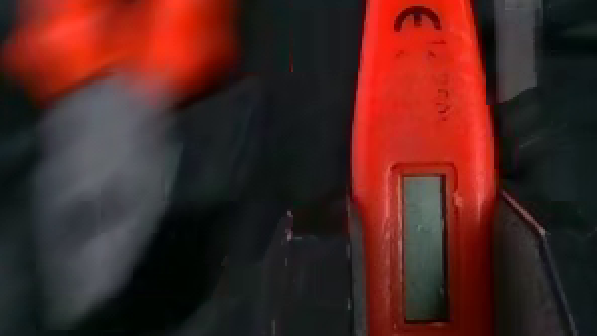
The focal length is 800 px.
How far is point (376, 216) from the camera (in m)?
0.087
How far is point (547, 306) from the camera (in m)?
0.070
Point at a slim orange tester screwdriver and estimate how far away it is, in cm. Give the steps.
Position in the image: (417, 89)
Edges: (352, 176), (495, 171)
Apparent size = √((495 − 352)² + (176 − 171)²) = 143 px
True size ≈ 1.6 cm
Depth = focal length × true size ÷ apparent size = 800 × 1.6 ÷ 143 = 9.0 cm
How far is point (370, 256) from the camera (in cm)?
8.7
